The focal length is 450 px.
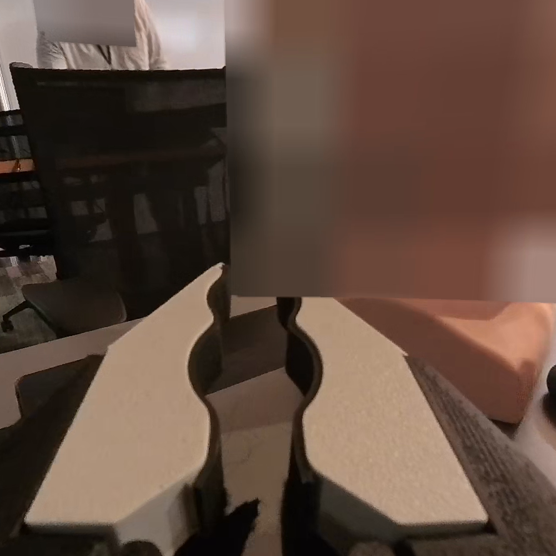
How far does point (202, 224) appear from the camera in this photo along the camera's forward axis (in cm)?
89.4

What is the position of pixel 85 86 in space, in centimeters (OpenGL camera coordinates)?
(-33.4, 32.2, -78.7)

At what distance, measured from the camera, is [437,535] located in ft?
0.20

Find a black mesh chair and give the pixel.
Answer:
[120, 156]

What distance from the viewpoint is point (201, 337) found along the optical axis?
0.10 m

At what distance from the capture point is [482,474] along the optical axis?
0.230 feet

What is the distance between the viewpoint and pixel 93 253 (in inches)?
30.44

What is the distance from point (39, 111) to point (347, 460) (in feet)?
2.75

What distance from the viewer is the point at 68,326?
1.438 feet

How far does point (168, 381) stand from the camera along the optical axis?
0.281 feet

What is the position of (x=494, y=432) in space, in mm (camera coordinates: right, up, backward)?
(38, -28, -78)

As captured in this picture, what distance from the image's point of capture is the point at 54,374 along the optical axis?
34.4 centimetres
